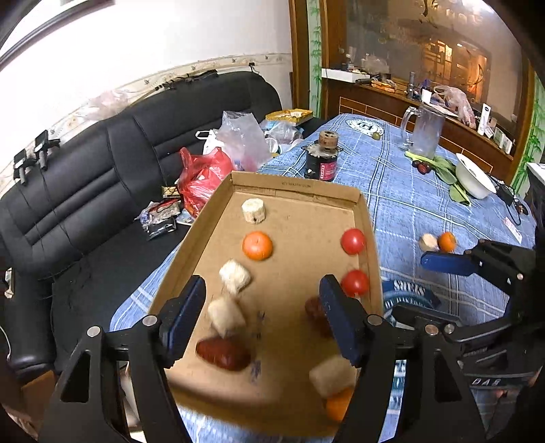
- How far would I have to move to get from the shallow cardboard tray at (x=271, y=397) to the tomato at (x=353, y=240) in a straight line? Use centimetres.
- 19.3 centimetres
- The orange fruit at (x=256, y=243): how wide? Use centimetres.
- 3.3 centimetres
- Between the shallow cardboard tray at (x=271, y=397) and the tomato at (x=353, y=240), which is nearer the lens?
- The shallow cardboard tray
